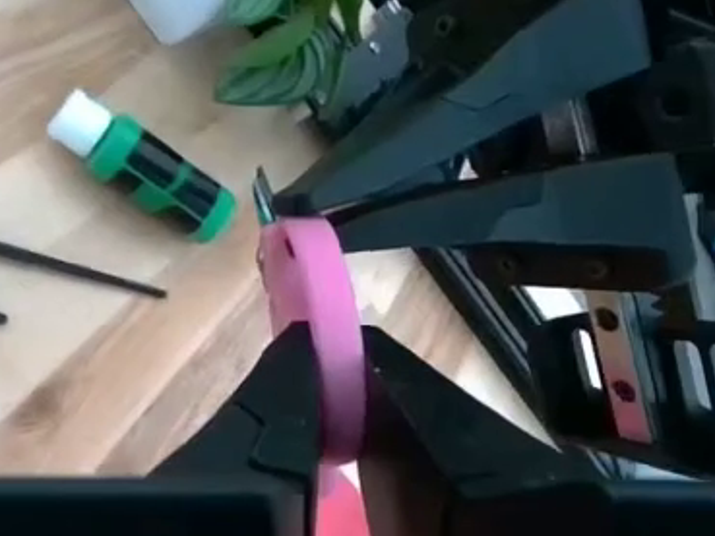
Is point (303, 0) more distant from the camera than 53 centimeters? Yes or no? No
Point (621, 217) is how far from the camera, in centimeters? 13.9 centimeters
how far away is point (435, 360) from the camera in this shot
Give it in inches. 18.8 inches
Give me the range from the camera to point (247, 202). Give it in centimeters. 38.5 centimeters
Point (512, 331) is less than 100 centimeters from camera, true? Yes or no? Yes
